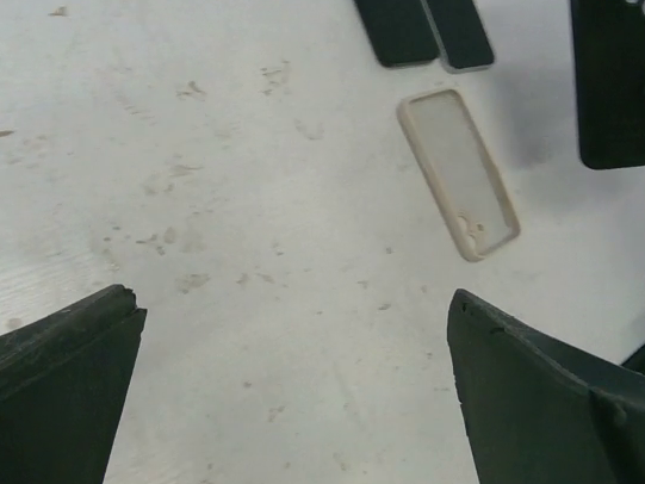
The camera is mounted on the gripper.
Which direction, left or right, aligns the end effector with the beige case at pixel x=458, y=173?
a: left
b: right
b
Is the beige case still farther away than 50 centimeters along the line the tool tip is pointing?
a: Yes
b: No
b
